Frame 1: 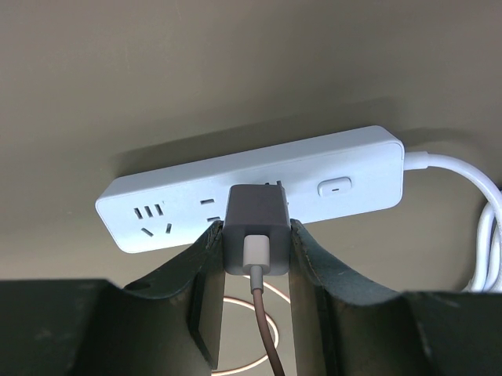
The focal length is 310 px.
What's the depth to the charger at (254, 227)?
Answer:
0.128 m
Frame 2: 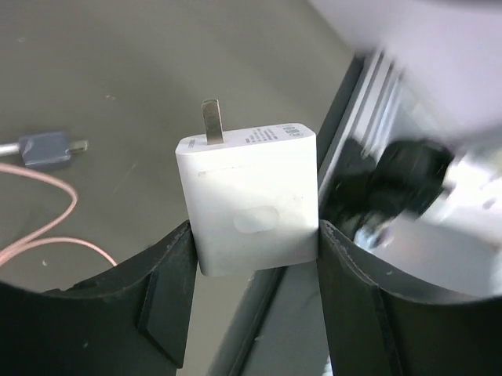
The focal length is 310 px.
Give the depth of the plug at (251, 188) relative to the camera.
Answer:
0.116 m
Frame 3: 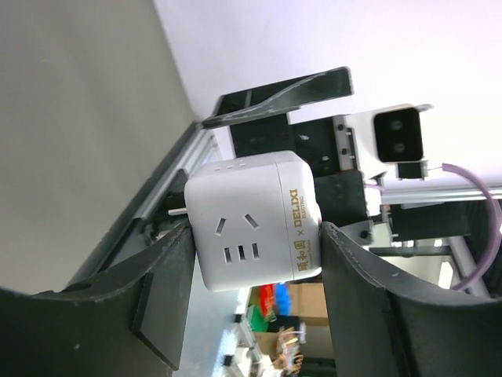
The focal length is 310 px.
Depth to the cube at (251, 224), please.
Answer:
0.135 m
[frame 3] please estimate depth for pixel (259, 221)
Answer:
0.134 m
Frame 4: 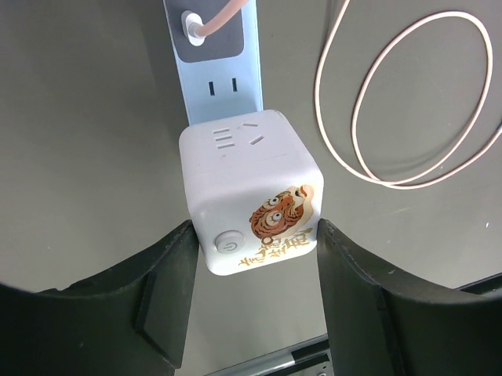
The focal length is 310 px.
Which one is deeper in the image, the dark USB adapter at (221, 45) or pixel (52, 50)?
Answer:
pixel (52, 50)
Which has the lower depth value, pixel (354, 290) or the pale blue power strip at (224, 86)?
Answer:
pixel (354, 290)
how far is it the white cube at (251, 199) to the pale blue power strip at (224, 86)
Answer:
0.077 m
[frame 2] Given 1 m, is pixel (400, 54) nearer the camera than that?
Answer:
yes
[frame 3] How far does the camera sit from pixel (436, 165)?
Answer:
0.238 m
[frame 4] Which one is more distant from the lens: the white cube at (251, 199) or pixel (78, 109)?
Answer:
pixel (78, 109)
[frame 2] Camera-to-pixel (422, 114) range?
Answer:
0.605 m
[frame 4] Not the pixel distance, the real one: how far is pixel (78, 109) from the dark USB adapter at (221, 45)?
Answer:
0.105 m
